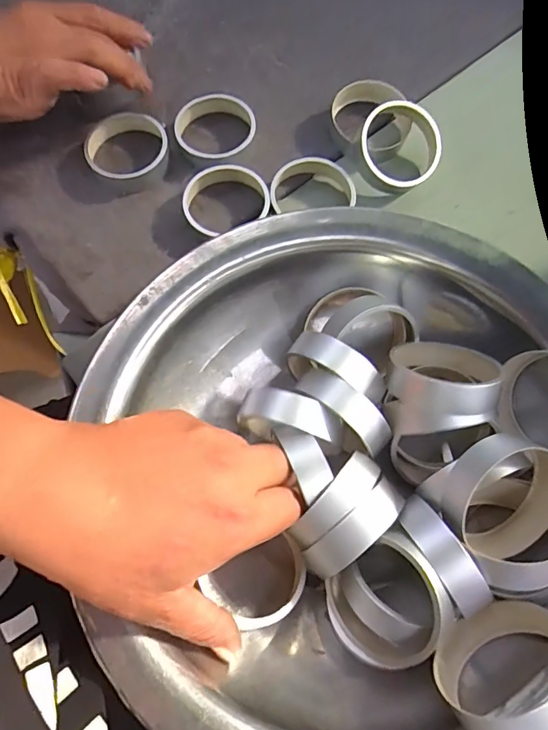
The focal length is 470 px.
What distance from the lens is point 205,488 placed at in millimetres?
205

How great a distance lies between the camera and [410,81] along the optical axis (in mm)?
407

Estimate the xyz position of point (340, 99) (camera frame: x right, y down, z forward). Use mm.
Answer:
(54, -216, 381)

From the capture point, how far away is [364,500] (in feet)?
0.811

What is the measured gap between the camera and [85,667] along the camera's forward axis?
23.2 centimetres

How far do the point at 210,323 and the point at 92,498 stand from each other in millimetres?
144

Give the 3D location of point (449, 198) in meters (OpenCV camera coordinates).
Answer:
(0.136, -0.129, 0.364)

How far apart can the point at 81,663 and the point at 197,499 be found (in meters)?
0.113

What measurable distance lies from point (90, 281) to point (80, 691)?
10.23 inches

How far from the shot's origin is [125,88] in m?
0.380

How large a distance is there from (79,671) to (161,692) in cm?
4.4

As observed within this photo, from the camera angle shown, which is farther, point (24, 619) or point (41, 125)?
point (41, 125)

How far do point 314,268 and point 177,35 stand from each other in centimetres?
28.7

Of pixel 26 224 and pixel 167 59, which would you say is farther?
pixel 167 59

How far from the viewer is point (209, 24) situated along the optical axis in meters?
0.421

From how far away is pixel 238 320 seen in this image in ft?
1.027

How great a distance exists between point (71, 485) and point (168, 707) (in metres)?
0.117

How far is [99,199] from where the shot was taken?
0.377 metres

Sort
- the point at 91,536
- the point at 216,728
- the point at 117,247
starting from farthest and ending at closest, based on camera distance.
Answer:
the point at 117,247
the point at 216,728
the point at 91,536

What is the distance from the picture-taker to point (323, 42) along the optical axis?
408 mm

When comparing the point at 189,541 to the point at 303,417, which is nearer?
the point at 189,541

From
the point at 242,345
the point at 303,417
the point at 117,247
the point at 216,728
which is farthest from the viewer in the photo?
the point at 117,247

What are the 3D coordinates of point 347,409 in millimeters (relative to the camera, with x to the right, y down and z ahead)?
(43, 26, 272)
